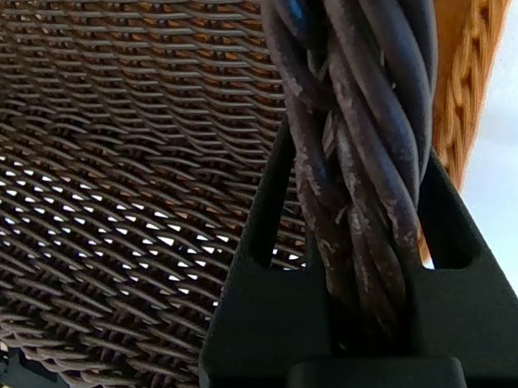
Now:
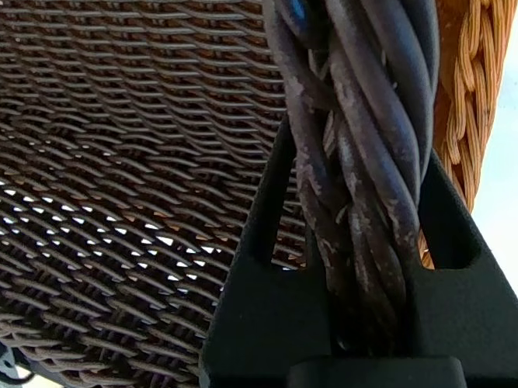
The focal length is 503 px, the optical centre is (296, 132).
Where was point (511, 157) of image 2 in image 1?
[487, 192]
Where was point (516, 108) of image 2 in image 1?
[494, 147]
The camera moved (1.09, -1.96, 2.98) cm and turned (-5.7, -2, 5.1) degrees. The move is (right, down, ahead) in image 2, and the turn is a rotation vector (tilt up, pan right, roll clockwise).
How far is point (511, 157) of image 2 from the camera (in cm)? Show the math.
In image 1: (487, 192)
Lens distortion: small
Corrected for the turn = (487, 192) rotated by (5.7, 2, -5.1) degrees = (509, 124)
Shift in y = 124 - 157 = -33 px
Pixels from centre = 124 - 132 = -8 px
Depth = (focal length * move down - pixels from centre * move ahead) / shift = (503 * (-1.96) - (-8) * 2.98) / (-33) = (-985.88 - (-23.84)) / (-33) = -962.04 / (-33) = 29.2 cm
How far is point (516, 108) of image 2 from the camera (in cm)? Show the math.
In image 1: (494, 147)
Lens distortion: small
Corrected for the turn = (494, 147) rotated by (5.7, 2, -5.1) degrees = (514, 78)
Shift in y = 78 - 108 = -30 px
Pixels from centre = 78 - 132 = -54 px
Depth = (focal length * move down - pixels from centre * move ahead) / shift = (503 * (-1.96) - (-54) * 2.98) / (-30) = (-985.88 - (-160.92)) / (-30) = -824.96 / (-30) = 27.5 cm
